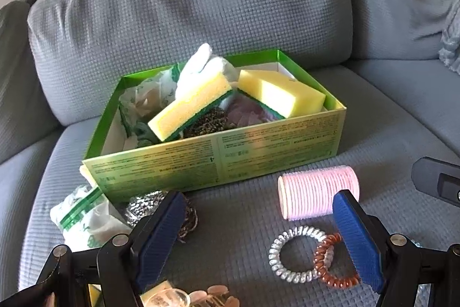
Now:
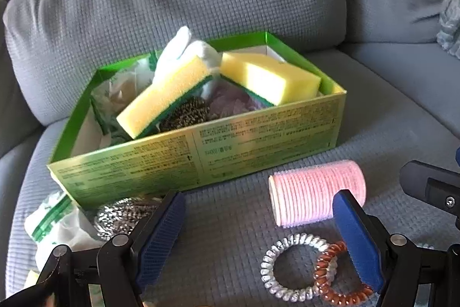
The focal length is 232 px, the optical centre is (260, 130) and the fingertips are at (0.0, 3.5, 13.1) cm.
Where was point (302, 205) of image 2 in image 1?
[306, 202]
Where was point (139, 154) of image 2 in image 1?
[169, 154]
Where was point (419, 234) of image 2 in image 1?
[407, 232]
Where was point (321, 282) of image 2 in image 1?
[319, 266]
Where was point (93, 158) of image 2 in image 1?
[126, 156]
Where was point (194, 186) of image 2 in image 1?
[213, 184]
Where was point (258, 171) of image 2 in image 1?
[268, 173]
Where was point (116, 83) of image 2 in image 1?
[142, 91]
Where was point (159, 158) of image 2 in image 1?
[186, 158]
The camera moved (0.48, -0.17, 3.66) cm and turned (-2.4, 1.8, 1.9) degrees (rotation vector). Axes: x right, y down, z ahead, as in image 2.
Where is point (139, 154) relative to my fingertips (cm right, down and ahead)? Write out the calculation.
In image 1: (169, 154)
Lens distortion: too large to triangulate
Depth by eye ≈ 15.9 cm
Right of the camera ≈ -9.2 cm
Down from the camera ≈ 1.8 cm
From the fingertips = (right, down, depth) - fingertips = (-9.2, 1.8, 15.9) - (0.0, 3.5, 13.1) = (-9.2, -1.7, 2.8) cm
Would closing now pinch that exact spot? no
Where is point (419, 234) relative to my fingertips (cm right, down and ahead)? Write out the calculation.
In image 1: (407, 232)
Lens distortion: too large to triangulate
Depth by eye ≈ 15.2 cm
Right of the camera ≈ 13.9 cm
Down from the camera ≈ 9.1 cm
From the fingertips = (right, down, depth) - fingertips = (13.9, 9.1, 15.2) - (0.0, 3.5, 13.1) = (13.9, 5.6, 2.1) cm
Would closing now pinch that exact spot? no
